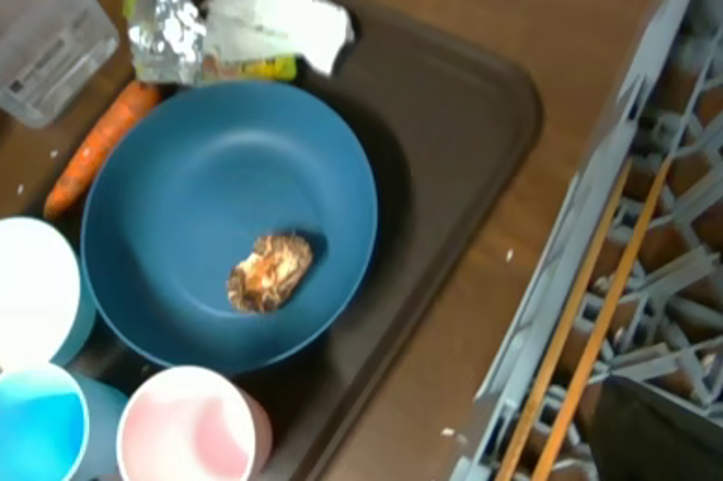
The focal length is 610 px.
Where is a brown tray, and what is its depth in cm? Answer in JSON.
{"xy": [433, 101], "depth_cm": 44.4}
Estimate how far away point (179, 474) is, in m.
0.32
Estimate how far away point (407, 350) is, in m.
0.39
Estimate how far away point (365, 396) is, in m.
0.39
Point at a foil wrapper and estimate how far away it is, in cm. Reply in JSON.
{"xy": [166, 26], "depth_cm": 47.9}
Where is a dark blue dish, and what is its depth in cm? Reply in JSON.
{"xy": [240, 166], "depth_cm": 45.5}
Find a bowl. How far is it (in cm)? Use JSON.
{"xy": [8, 272], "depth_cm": 45.1}
